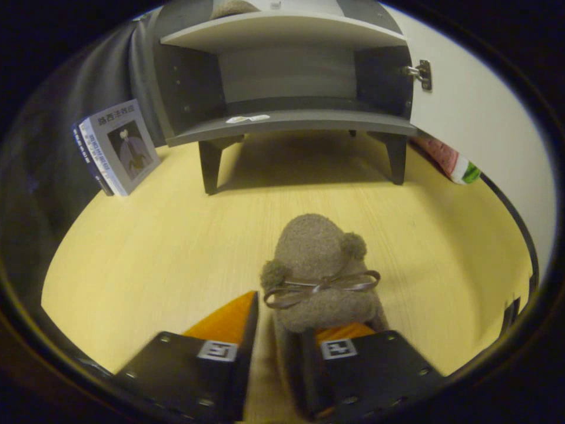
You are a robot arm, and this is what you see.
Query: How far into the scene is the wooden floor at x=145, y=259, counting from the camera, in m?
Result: Around 0.224 meters
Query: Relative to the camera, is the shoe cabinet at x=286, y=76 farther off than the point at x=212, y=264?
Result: Yes
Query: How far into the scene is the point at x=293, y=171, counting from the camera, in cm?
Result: Around 35.3 centimeters
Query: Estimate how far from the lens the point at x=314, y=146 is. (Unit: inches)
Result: Around 17.0 inches
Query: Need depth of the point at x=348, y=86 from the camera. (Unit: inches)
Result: Around 15.2 inches
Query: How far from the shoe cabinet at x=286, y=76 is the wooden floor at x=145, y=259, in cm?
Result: Around 53.4 centimeters
